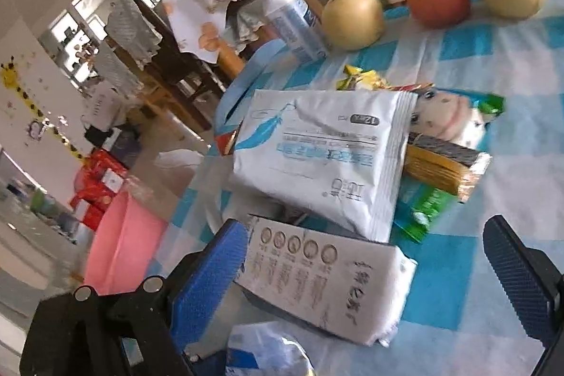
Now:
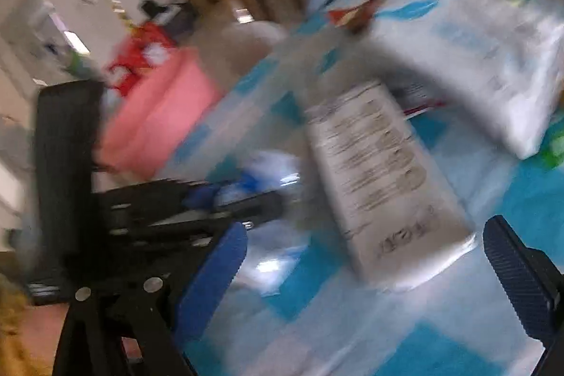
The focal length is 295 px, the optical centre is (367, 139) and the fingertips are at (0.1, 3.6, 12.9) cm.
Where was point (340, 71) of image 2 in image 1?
[234, 203]
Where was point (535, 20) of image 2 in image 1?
[367, 102]
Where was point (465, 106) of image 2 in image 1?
[317, 216]
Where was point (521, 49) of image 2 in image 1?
[355, 141]
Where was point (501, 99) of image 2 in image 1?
[342, 202]
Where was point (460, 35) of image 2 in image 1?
[298, 149]
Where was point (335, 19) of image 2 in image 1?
[222, 147]
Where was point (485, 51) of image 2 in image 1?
[322, 158]
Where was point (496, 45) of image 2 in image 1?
[331, 147]
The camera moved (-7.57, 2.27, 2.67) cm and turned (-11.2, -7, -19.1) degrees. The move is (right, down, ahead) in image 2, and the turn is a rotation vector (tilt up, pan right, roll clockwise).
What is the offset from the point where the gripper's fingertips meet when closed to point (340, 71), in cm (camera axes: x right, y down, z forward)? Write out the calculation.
In image 1: (234, 203)
Lens distortion: too large to triangulate
Depth by eye ≈ 24.4 cm
Right of the camera = (x − centre x) × depth ÷ focal length = (340 − 367) × 24.4 ÷ 295 = -2.2 cm
Down from the camera = (y − centre y) × depth ÷ focal length = (71 − 139) × 24.4 ÷ 295 = -5.6 cm
Offset = (right, down, depth) − fingertips = (-2.2, -5.6, 24.4) − (0.1, 3.6, 12.9) = (-2.3, -9.2, 11.5) cm
Between the fingers? no
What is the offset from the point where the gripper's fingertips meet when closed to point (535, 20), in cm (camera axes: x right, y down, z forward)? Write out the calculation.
In image 1: (367, 102)
Lens distortion: too large to triangulate
Depth by eye ≈ 16.7 cm
Right of the camera ≈ 11.5 cm
Down from the camera ≈ -8.2 cm
Offset = (right, down, depth) − fingertips = (11.5, -8.2, 16.7) − (0.1, 3.6, 12.9) = (11.4, -11.8, 3.8) cm
Between the fingers? no
